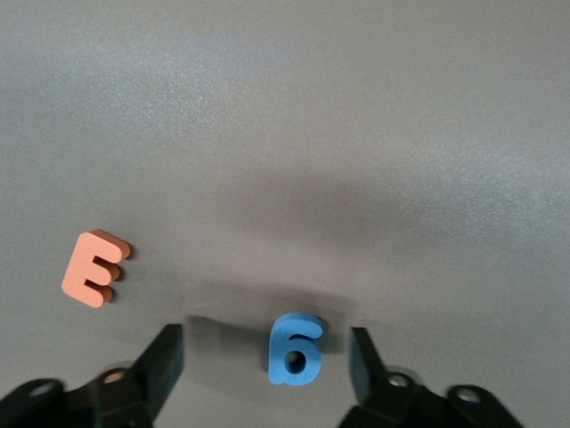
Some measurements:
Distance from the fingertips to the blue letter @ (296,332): 2 cm.
